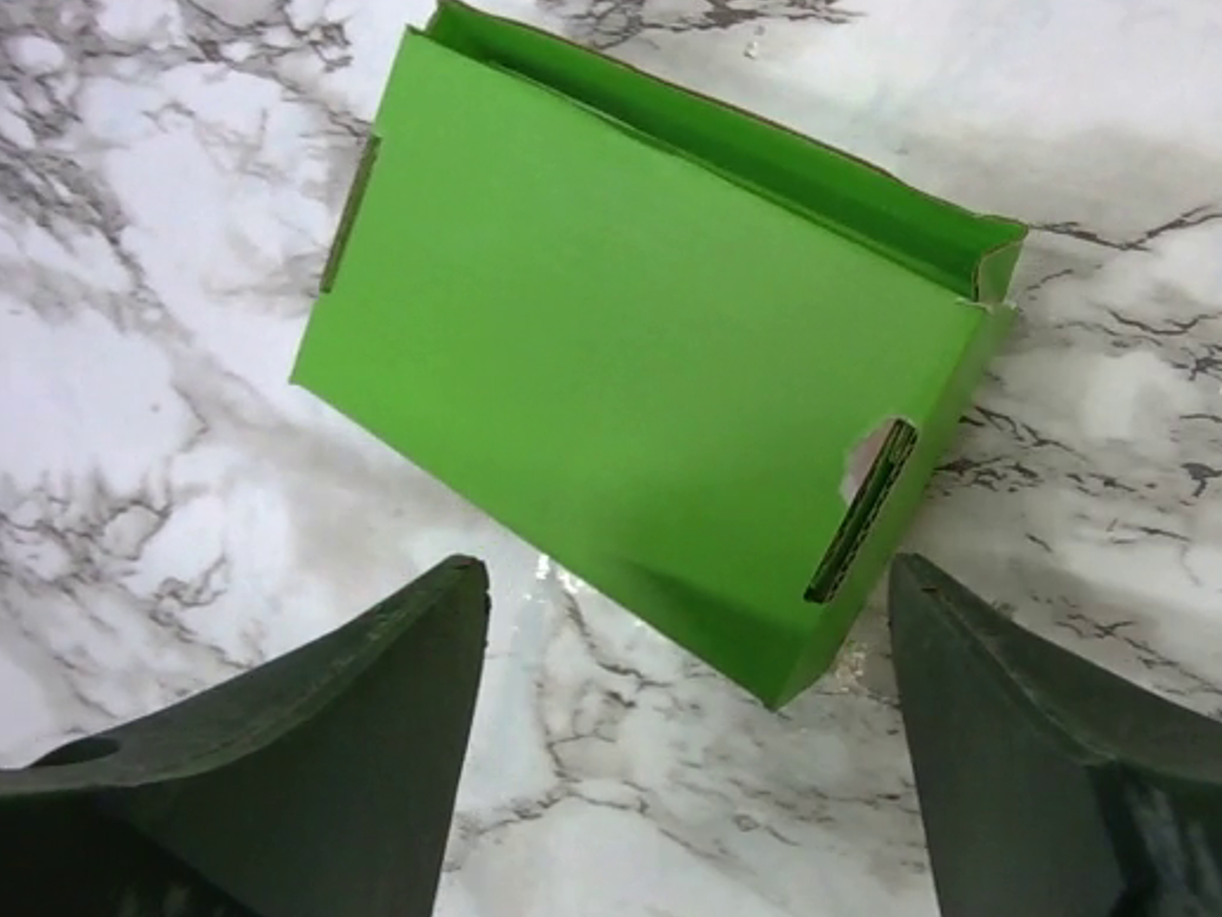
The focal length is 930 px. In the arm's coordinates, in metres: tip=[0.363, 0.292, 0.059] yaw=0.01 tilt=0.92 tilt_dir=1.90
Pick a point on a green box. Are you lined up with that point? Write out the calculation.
Green box: pixel (625, 308)
Spot straight below the gripper: (718, 568)
Error right in the image ≈ -0.017 m
Error up in the image ≈ 0.045 m
Image right, in the arm's axes = (cos(yaw), sin(yaw)) = (cos(0.01), sin(0.01)) = (1.000, 0.010)
Image up, in the arm's axes = (-sin(yaw), cos(yaw)) = (-0.010, 1.000)
Move = error right * image right + error up * image up = -0.017 * (1.000, 0.010) + 0.045 * (-0.010, 1.000) = (-0.017, 0.045) m
Target = tip + move = (0.363, 0.292) + (-0.017, 0.045) = (0.346, 0.337) m
Length of the move = sqrt((-0.017)^2 + 0.045^2) = 0.048 m
Lined up (within 0.02 m)? 0.048 >= 0.02, so no
